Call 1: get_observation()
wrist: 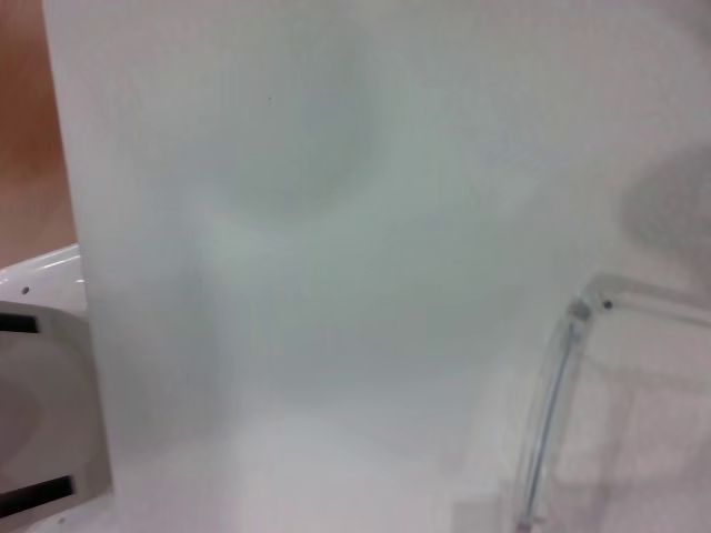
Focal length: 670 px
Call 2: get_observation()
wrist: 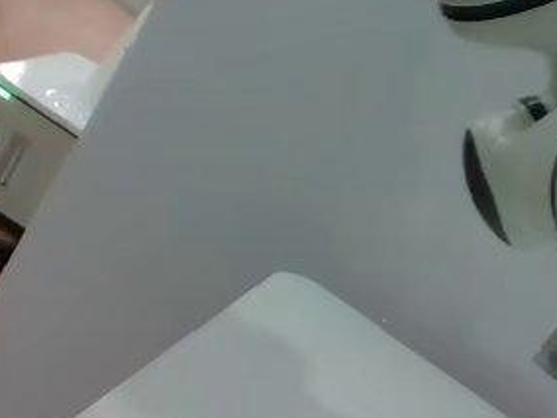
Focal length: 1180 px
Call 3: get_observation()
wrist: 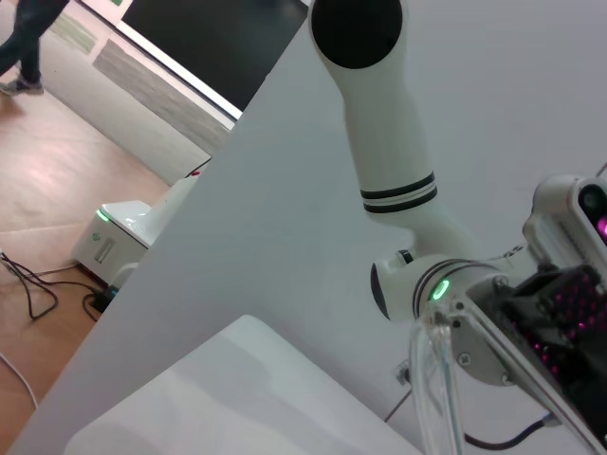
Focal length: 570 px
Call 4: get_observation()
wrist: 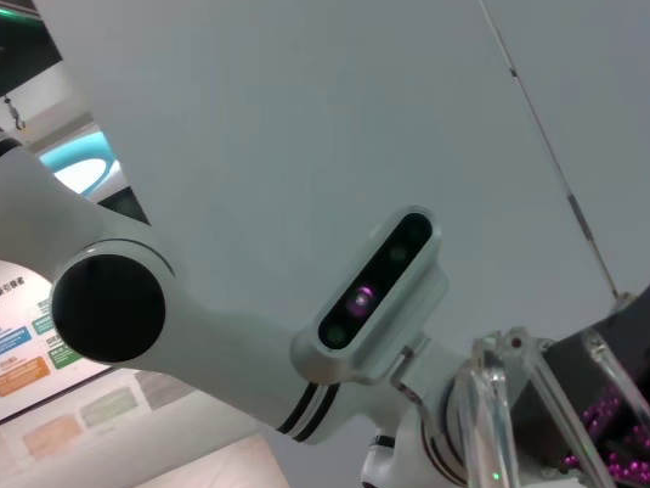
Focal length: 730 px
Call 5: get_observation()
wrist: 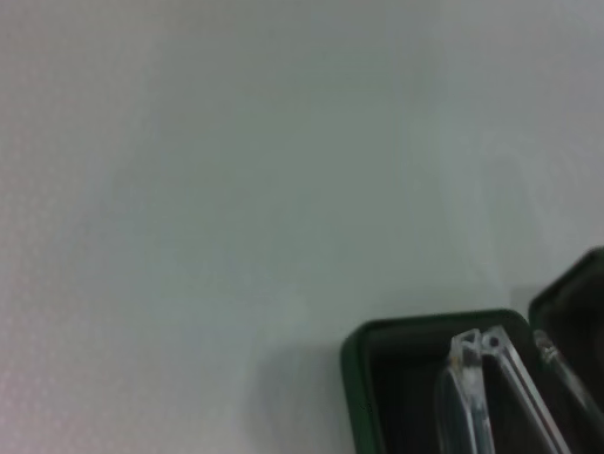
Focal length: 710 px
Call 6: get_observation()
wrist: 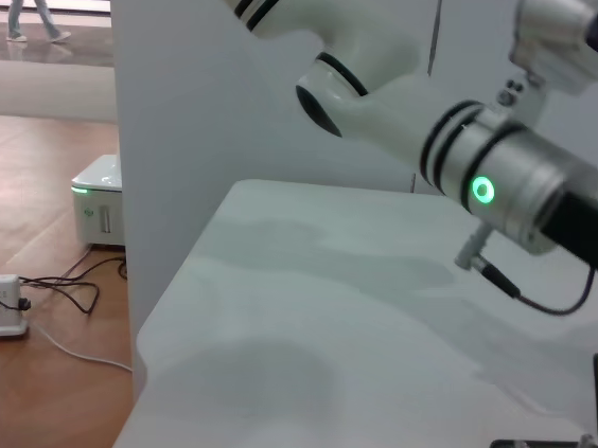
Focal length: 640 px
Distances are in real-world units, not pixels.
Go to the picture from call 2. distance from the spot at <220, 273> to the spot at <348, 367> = 154 mm
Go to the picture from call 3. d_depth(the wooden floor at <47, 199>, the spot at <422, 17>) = 1809 mm
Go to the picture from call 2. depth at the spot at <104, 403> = 478 mm
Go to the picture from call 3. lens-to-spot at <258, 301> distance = 737 mm
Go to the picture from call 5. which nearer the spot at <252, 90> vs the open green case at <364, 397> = the open green case at <364, 397>
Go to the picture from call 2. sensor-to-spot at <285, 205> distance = 728 mm
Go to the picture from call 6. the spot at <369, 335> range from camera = 481 mm
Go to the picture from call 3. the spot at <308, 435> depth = 544 mm
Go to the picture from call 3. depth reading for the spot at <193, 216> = 752 mm
